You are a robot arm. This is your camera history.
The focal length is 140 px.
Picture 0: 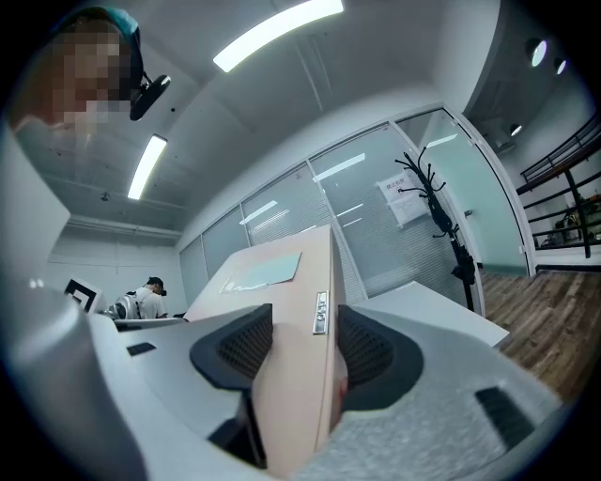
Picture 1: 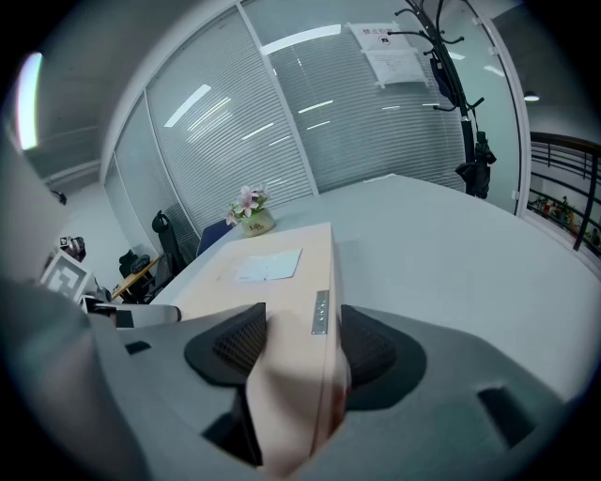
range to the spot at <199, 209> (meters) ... 0.9
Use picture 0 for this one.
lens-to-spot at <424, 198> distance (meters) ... 1.0
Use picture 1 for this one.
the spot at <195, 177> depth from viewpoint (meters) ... 0.8
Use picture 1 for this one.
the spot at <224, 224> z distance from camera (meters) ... 0.9
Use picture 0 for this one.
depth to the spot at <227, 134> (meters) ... 1.9
